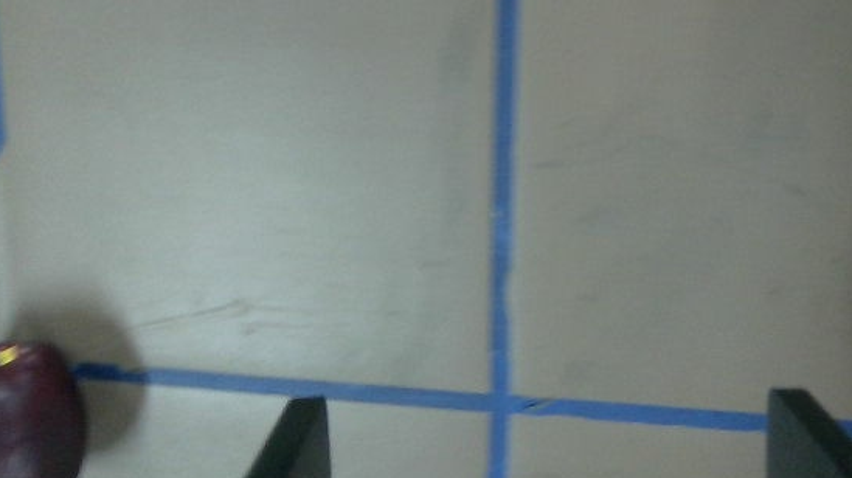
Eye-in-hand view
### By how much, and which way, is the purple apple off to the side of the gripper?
The left-right offset of the purple apple with respect to the end effector is 22.5 centimeters to the left.

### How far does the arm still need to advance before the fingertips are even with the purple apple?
Along the tool axis, the purple apple sits beyond the tool tip by 16.4 centimeters.

